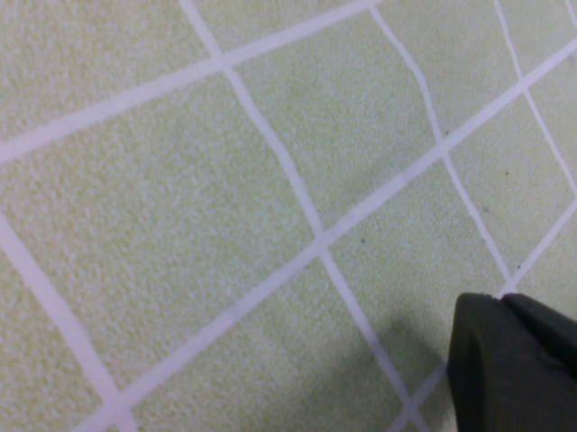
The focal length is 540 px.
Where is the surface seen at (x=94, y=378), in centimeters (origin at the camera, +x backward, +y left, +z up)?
(-8.2, 2.9, -2.3)

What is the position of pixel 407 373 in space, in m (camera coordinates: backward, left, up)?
(-0.116, -0.026, -0.032)

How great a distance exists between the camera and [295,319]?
0.102 meters

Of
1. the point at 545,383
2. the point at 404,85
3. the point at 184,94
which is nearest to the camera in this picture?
the point at 545,383

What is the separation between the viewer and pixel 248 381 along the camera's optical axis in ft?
0.311

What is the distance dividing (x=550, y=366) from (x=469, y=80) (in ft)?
0.292

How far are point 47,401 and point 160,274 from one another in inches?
0.98

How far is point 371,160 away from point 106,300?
0.064 m

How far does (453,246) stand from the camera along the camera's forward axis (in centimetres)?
13.2

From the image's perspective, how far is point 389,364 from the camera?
0.372ft

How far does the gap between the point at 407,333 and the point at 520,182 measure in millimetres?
63

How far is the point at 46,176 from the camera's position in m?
0.083

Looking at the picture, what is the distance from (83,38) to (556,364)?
9.0 centimetres

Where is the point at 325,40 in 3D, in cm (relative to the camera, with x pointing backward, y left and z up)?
(-12.1, -0.9, 4.0)

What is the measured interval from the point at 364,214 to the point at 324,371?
0.112 feet

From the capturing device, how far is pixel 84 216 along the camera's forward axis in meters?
0.085

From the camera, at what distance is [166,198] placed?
9.4cm

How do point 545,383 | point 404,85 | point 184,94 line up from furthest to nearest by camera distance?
point 404,85
point 184,94
point 545,383

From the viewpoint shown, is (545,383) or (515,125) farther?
(515,125)

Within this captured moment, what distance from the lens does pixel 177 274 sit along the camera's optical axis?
0.301 ft

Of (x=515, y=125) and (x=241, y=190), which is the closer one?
(x=241, y=190)

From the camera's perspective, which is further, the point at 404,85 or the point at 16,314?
the point at 404,85

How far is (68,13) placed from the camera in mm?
90
